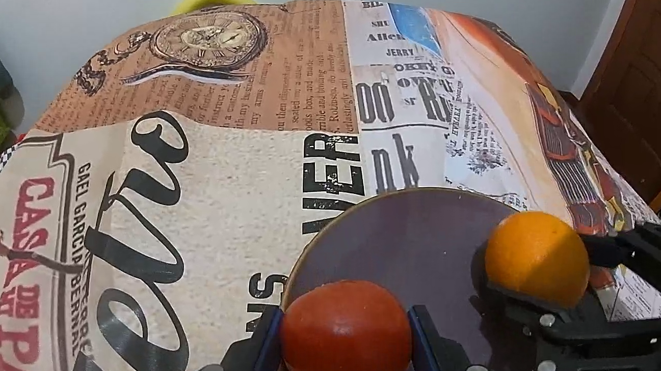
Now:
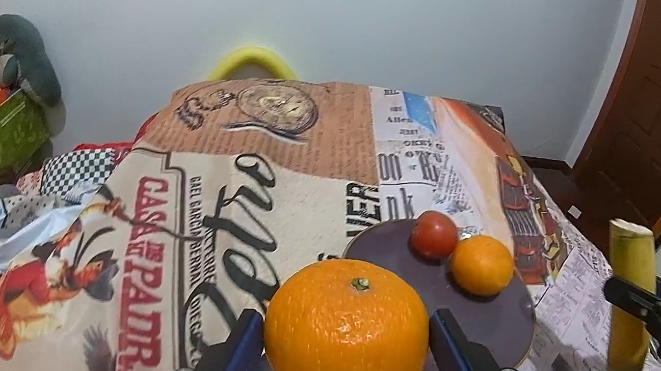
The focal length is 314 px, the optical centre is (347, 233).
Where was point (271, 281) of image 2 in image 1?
[174, 342]
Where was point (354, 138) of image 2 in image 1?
[319, 65]
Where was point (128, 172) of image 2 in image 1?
[7, 181]
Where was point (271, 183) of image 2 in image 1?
[182, 154]
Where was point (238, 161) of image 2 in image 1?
[136, 128]
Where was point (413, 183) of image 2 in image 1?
[413, 126]
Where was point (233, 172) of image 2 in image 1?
[126, 148]
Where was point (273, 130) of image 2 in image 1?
[196, 70]
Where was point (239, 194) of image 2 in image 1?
[127, 185]
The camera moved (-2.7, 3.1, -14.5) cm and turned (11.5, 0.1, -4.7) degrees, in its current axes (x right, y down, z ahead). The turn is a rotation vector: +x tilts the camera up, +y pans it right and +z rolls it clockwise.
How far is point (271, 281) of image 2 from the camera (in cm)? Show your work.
Match in image 1: (174, 342)
Lens distortion: too large to triangulate
Depth by eye ≈ 26.4 cm
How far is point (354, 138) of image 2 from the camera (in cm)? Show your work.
Match in image 1: (319, 65)
Lens distortion: too large to triangulate
Depth by eye ≈ 45.3 cm
